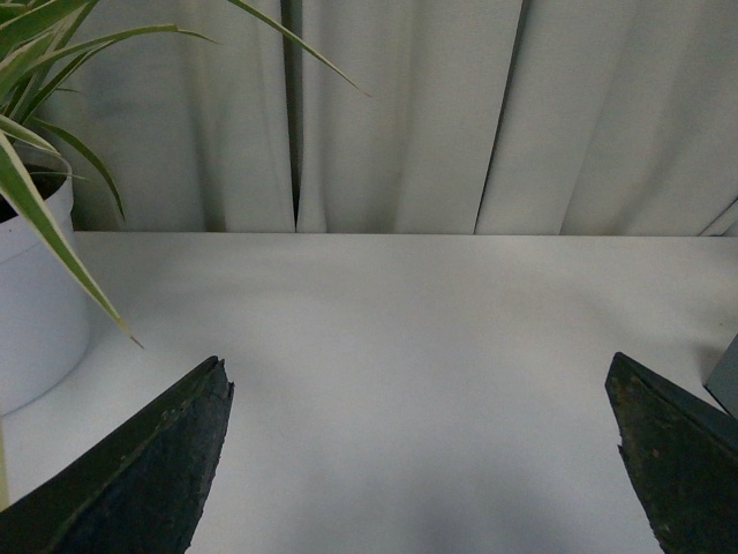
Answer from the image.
forward reach from the jaw tips to the potted plant located at (35,290): 16.5 cm
the potted plant located at (35,290) lateral side vs the fingertips: Left
